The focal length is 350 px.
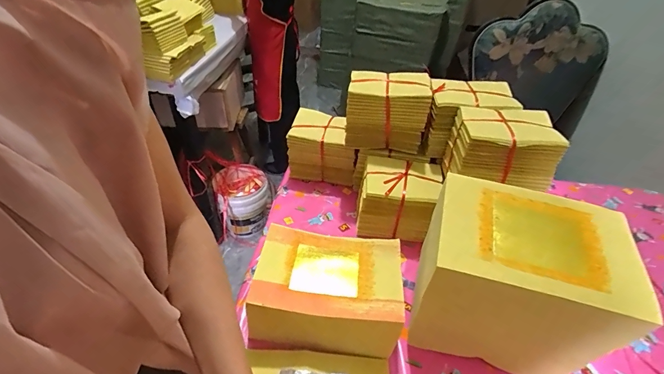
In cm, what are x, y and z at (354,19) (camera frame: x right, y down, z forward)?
(14.9, -109.1, 226.6)

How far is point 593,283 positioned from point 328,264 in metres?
0.353

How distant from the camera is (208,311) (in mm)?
326

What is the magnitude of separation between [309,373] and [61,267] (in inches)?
16.63

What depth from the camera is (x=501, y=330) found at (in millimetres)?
581

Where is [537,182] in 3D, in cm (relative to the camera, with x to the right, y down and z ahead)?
(35.6, -0.8, 60.0)

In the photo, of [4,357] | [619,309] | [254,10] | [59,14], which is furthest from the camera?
[254,10]

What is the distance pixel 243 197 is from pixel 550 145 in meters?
1.338

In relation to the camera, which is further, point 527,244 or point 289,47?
point 289,47

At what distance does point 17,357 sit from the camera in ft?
0.576

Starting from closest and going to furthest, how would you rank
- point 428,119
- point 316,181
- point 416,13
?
point 428,119
point 316,181
point 416,13

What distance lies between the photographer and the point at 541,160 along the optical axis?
1.865ft

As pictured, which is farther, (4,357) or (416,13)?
(416,13)

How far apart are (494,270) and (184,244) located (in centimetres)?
33.8

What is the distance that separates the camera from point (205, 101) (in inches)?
57.49

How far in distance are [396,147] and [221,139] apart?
3.738 ft

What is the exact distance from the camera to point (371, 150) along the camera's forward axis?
0.766m

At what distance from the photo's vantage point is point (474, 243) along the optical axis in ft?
1.413

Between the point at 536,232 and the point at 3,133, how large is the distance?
19.51 inches

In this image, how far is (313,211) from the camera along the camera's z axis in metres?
0.801

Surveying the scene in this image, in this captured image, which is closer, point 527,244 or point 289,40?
point 527,244

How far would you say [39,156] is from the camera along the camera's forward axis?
0.185 meters

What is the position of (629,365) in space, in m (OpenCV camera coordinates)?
(0.481, 0.287, 0.559)
